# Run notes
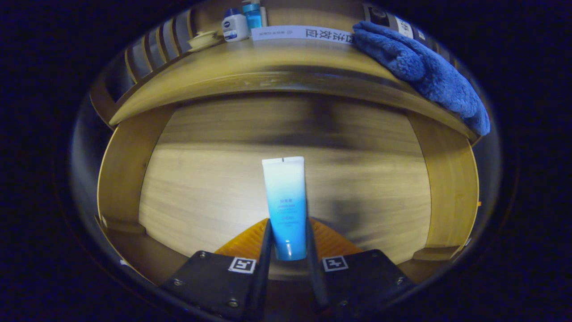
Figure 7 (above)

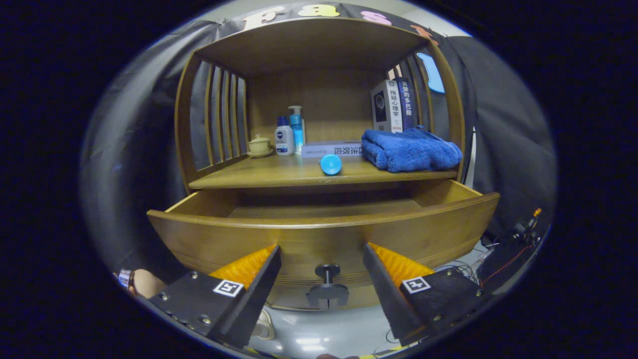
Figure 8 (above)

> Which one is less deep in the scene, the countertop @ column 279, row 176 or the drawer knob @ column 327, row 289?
The drawer knob.
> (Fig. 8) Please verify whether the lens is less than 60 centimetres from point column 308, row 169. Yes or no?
Yes.
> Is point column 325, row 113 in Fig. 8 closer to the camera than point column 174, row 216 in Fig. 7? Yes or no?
No.
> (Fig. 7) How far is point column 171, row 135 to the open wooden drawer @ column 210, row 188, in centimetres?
17.5 centimetres.
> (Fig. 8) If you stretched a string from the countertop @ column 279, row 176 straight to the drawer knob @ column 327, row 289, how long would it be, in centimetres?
21.1 centimetres.
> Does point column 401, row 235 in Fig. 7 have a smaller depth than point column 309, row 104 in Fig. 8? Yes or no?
Yes.
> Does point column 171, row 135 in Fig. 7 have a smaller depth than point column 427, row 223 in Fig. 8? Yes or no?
No.
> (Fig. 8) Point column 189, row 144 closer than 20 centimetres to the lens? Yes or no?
No.
